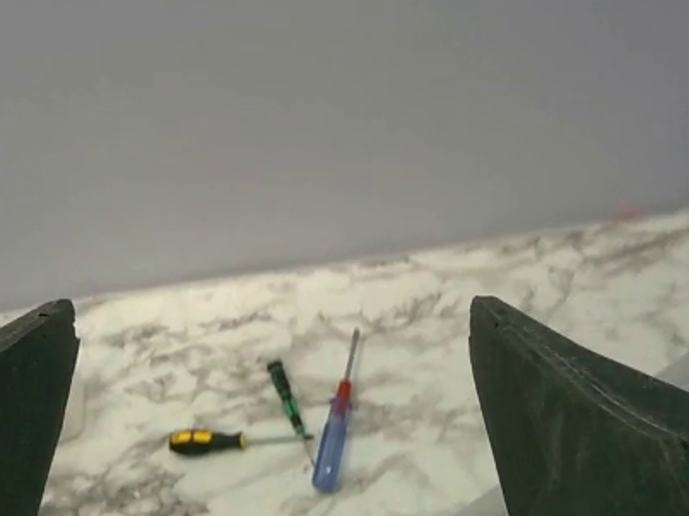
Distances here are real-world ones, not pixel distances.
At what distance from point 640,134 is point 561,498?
0.73 metres

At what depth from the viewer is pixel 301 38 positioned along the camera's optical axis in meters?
0.68

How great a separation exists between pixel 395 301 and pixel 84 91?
436mm

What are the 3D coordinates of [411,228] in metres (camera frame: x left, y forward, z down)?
(-0.083, 0.854, -0.038)

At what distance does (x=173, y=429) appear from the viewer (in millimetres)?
753

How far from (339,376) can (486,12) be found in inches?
16.20

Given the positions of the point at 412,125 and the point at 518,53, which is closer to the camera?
the point at 518,53

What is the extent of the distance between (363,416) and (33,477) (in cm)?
60.3

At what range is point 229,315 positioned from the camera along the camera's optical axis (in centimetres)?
86.6

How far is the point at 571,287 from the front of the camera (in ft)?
2.50

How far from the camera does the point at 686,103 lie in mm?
723

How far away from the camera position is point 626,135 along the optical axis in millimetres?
752

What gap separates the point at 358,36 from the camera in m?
0.68

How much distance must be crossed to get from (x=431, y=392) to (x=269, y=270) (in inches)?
11.97

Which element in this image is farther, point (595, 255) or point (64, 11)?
point (595, 255)

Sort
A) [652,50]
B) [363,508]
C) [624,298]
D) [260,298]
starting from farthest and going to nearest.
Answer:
1. [260,298]
2. [624,298]
3. [652,50]
4. [363,508]

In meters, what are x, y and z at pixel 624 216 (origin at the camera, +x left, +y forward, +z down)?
(-0.334, 0.823, -0.051)

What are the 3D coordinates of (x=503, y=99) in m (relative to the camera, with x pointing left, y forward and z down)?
(-0.170, 0.727, -0.171)

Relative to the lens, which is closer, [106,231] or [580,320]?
[580,320]

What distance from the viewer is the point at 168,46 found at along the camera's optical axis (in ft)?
2.27

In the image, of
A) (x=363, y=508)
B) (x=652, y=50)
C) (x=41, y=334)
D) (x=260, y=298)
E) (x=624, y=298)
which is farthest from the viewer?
(x=260, y=298)

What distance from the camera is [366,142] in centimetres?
76.9

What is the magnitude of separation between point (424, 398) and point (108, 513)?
0.35 meters
